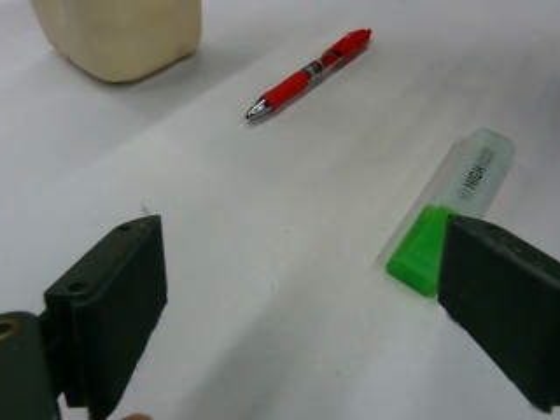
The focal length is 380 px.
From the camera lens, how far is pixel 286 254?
0.571 ft

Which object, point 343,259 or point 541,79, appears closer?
point 343,259

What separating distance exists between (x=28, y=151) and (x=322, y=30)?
235mm

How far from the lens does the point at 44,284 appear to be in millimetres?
153

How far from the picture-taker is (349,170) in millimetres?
213

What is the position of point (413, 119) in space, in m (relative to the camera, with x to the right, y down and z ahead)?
(0.087, -0.059, 0.249)

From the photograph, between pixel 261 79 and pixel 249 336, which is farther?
pixel 261 79

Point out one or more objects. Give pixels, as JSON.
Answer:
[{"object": "highlighter", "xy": [448, 210]}]

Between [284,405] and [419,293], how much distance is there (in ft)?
0.250

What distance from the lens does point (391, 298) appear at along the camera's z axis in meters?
0.166

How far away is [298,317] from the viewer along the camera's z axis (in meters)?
0.156

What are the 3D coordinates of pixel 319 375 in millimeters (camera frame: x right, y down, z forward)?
(15, 62, 142)

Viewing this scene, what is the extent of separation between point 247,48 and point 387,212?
171mm

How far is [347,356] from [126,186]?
131 mm

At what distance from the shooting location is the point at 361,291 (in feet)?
0.547

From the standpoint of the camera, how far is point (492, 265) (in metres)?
0.082

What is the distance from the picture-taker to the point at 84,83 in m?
0.239

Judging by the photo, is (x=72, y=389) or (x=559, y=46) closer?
(x=72, y=389)
